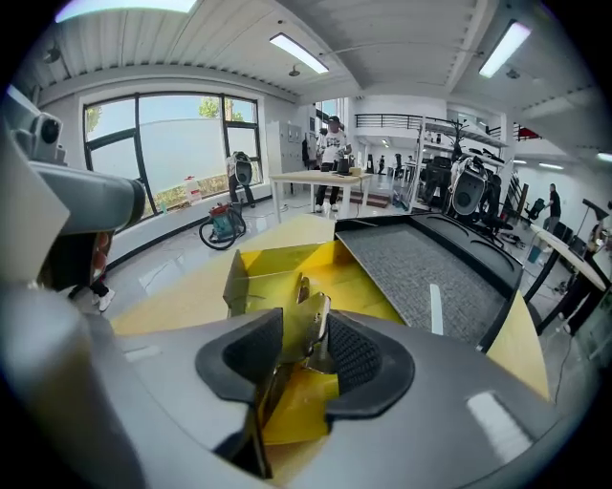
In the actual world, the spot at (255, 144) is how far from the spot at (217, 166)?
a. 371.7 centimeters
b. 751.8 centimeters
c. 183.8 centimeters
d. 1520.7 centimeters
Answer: a.
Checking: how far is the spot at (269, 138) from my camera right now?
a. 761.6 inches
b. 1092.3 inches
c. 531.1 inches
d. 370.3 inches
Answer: d.
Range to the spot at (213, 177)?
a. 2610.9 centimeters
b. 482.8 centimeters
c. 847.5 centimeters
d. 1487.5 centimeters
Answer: c.
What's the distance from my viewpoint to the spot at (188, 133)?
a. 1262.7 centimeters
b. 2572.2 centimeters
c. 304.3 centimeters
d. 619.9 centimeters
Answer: d.
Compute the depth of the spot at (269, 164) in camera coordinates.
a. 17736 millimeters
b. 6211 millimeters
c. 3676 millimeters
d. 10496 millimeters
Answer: d.
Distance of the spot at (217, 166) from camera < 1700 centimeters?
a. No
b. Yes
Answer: b.
